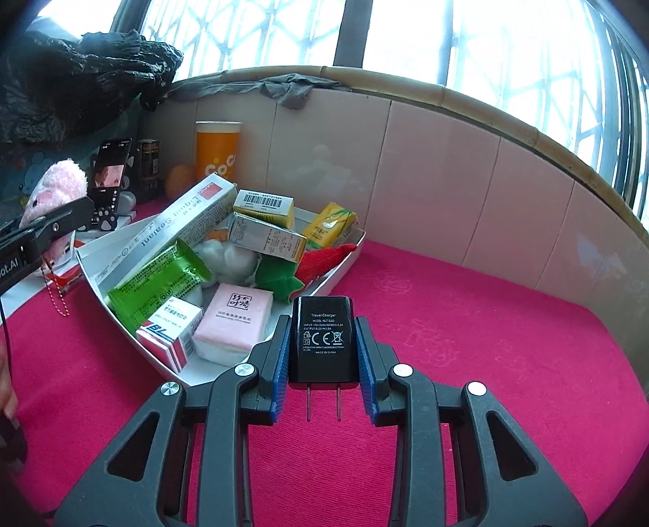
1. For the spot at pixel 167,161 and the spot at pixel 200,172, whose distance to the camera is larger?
The spot at pixel 167,161
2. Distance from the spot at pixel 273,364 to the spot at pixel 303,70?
477 millimetres
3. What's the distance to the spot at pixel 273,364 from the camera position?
82 millimetres
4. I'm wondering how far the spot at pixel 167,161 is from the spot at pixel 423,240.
587 millimetres
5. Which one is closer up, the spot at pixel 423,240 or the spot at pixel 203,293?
The spot at pixel 203,293
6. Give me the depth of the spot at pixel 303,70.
354 millimetres
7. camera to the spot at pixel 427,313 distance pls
274 millimetres
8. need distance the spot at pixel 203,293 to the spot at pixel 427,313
247 millimetres
